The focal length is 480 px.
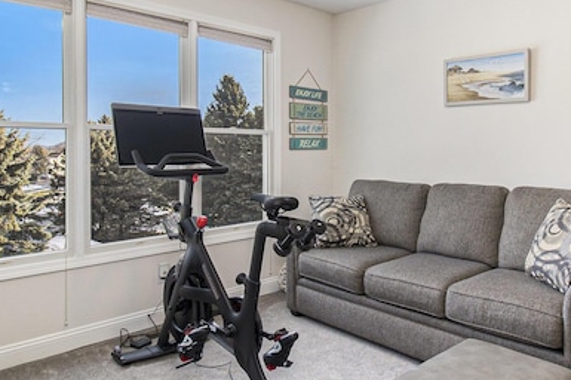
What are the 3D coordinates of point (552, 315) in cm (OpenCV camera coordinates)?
(125, 59, 212)

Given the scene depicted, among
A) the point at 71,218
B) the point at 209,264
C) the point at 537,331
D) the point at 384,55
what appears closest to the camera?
the point at 537,331

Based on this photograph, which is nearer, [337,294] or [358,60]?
[337,294]

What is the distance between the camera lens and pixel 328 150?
4549 millimetres

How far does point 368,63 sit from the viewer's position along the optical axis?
165 inches

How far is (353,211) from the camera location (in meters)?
3.61

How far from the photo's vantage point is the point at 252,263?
7.94 ft

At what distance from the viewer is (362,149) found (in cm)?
431

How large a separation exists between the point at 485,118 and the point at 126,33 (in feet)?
8.55

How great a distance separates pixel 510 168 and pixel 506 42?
2.97ft

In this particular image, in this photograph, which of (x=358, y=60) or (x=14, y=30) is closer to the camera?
(x=14, y=30)

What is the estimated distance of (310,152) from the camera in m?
4.41

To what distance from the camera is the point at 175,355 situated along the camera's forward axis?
119 inches

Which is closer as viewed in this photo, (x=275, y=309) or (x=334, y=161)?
(x=275, y=309)

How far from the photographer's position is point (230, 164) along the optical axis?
3960mm

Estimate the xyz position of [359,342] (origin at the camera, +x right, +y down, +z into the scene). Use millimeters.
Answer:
(489, 973, 3084)

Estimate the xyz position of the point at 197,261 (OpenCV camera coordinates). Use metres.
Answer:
(-0.47, 0.40, 2.77)

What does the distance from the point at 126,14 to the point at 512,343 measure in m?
3.11

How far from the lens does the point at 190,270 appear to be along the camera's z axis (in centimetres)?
280

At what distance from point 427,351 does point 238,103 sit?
2.40 meters

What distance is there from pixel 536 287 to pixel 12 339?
2.94 meters

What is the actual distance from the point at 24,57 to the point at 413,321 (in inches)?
109

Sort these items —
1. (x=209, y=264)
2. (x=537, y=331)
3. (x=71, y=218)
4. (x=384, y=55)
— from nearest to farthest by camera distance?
(x=537, y=331) < (x=209, y=264) < (x=71, y=218) < (x=384, y=55)
